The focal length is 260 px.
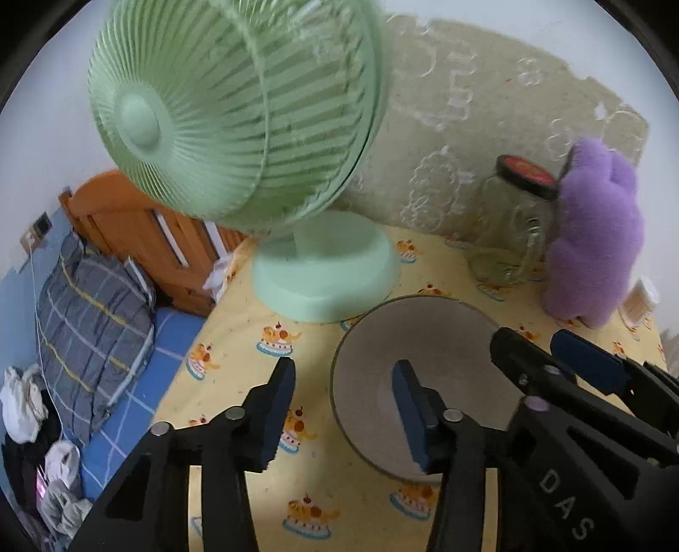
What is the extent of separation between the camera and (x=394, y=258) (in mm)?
286

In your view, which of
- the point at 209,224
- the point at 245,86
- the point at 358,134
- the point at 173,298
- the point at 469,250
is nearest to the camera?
the point at 245,86

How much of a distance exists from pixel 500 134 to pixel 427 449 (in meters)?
0.309

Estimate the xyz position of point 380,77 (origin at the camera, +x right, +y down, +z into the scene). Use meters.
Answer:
(0.014, -0.083, 0.072)

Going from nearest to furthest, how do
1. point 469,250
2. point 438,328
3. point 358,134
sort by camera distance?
point 358,134, point 438,328, point 469,250

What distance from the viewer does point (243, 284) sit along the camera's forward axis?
0.286 metres

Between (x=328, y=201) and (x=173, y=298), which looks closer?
(x=328, y=201)

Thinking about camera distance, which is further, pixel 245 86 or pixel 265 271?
pixel 265 271

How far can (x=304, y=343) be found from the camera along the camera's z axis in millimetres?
236

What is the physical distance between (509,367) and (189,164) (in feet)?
0.561

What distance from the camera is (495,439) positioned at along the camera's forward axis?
0.200 feet

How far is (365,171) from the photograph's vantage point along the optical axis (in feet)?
1.001

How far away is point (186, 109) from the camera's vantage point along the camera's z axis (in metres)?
0.073

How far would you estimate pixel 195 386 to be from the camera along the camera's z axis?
207 millimetres

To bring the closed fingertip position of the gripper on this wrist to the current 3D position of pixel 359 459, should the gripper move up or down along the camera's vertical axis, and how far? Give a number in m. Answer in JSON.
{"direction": "down", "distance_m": 0.088}

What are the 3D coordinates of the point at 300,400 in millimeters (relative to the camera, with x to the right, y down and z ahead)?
(-34, 85, 202)

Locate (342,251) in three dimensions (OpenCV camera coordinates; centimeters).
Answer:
(0.1, -4.9, 28.1)

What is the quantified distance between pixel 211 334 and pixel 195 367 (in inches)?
1.55

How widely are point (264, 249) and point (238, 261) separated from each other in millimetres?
114

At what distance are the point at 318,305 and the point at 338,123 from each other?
0.181 m

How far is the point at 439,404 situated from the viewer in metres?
0.082

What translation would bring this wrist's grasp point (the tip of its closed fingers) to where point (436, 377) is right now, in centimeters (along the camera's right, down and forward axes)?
(6.8, 2.4, 4.3)

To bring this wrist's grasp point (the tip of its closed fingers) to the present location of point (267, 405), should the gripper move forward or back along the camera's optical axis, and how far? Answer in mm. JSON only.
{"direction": "back", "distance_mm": 46}

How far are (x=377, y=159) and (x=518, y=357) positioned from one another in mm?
280

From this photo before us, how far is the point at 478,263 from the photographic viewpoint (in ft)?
0.856

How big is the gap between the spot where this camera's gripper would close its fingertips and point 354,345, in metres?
0.034
